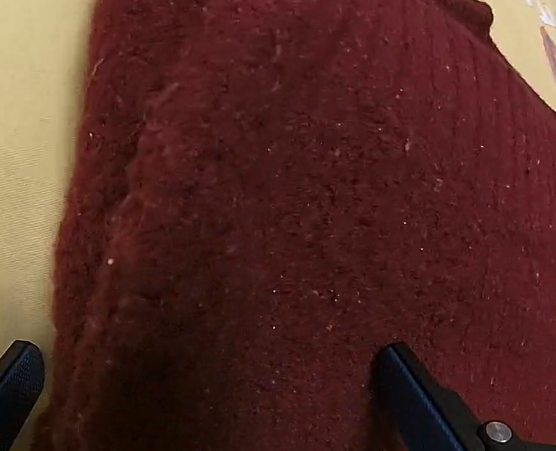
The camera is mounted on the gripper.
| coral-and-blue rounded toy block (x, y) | Not in this picture |
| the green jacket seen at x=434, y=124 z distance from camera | No green jacket in view |
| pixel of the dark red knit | x=332, y=182 |
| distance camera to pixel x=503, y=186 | 159 mm |
